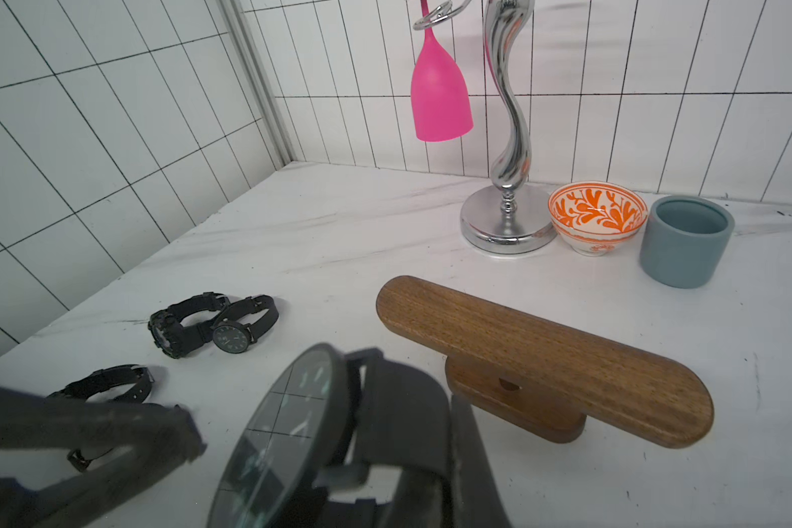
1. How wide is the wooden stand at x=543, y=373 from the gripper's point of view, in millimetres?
About 93mm across.
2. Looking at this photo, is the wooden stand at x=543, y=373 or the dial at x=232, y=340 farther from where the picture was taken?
Probably the dial.
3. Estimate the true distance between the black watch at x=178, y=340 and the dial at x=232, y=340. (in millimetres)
They're about 58mm apart.
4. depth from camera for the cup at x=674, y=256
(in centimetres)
Looks like 36.4cm.
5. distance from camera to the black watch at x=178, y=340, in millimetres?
Approximately 379mm.
